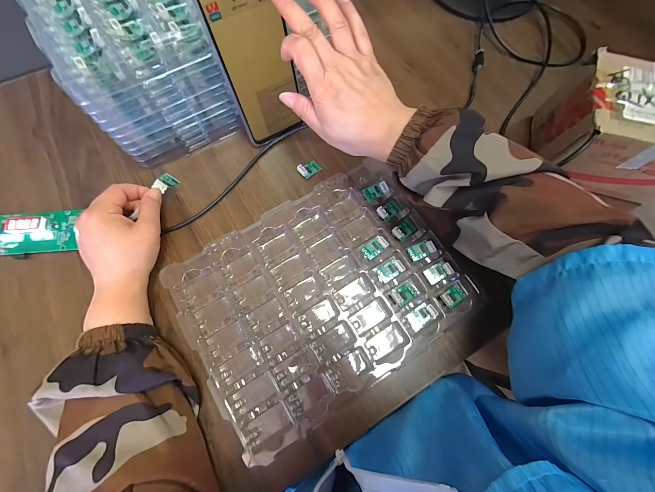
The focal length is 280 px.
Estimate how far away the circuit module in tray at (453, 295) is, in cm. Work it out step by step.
Edges: (443, 304), (464, 288)
Physical span ≈ 2.8 cm
Apparent span = √((464 − 443)² + (304 − 288)²) = 26 px
Distance = focal length × physical span ÷ apparent span = 280 × 2.8 ÷ 26 = 30.2 cm
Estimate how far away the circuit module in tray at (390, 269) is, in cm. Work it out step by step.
Edges: (378, 278), (401, 263)
Physical span ≈ 3.1 cm
Apparent span = √((401 − 378)² + (278 − 263)²) = 27 px
Distance = focal length × physical span ÷ apparent span = 280 × 3.1 ÷ 27 = 32.1 cm
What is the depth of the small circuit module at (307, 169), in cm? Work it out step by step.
Edges: (299, 174), (317, 162)
Physical span ≈ 2.6 cm
Apparent span = √((317 − 299)² + (174 − 162)²) = 22 px
Distance = focal length × physical span ÷ apparent span = 280 × 2.6 ÷ 22 = 33.1 cm
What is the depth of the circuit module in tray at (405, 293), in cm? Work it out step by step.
Edges: (394, 301), (415, 286)
Physical span ≈ 2.8 cm
Apparent span = √((415 − 394)² + (301 − 286)²) = 26 px
Distance = focal length × physical span ÷ apparent span = 280 × 2.8 ÷ 26 = 30.2 cm
